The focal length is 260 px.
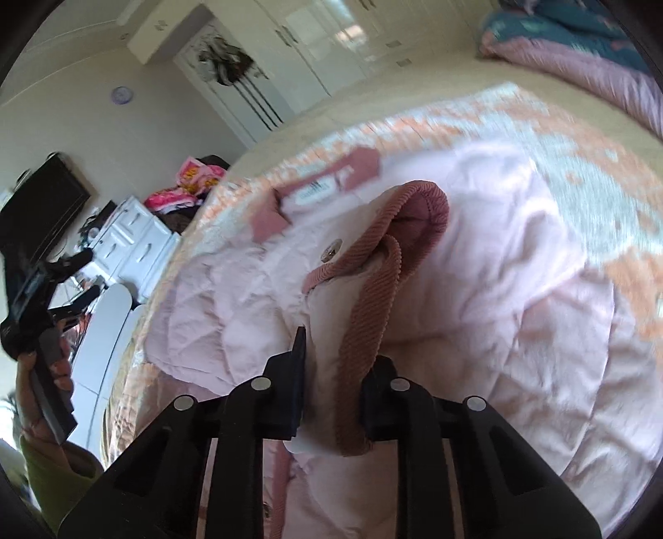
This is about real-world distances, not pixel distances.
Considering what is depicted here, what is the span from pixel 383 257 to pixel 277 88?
267.3cm

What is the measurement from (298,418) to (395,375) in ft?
0.120

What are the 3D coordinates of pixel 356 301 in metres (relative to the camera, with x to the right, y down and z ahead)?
(0.010, 0.010, 0.093)

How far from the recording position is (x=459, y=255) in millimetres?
160

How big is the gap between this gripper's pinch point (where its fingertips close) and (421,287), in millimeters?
78

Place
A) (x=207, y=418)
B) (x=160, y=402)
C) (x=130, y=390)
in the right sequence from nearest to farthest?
(x=207, y=418), (x=160, y=402), (x=130, y=390)

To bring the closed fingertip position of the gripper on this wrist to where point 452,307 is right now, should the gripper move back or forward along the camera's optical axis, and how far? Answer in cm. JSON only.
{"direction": "forward", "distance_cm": 2.4}

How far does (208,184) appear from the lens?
6.234ft

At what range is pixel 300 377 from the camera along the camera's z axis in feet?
0.280

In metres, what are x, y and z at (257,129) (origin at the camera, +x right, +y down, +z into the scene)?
(-0.949, -1.870, 2.858)

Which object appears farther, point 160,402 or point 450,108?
point 450,108

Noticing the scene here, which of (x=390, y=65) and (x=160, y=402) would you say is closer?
(x=160, y=402)

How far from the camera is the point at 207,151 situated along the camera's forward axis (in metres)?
2.385

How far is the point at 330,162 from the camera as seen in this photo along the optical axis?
50.4 cm

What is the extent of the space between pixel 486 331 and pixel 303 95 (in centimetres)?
262.5

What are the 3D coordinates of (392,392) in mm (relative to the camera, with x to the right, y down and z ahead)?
(20, 38, 73)

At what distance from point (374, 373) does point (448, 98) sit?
65.1cm

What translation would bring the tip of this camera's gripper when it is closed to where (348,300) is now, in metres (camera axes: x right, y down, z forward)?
(0.006, -0.026, -0.033)

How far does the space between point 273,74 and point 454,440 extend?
273.5 cm

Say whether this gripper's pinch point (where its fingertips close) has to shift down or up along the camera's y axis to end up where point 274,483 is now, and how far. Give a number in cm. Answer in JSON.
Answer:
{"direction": "down", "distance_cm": 12.0}

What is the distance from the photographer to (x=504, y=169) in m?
0.168

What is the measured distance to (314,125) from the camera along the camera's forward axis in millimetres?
884

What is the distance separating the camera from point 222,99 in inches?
97.87

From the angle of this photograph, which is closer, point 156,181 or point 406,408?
point 406,408

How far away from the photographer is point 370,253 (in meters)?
0.105

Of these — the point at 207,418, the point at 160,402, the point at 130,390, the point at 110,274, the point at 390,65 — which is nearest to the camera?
the point at 207,418

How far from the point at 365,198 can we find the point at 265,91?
121.05 inches
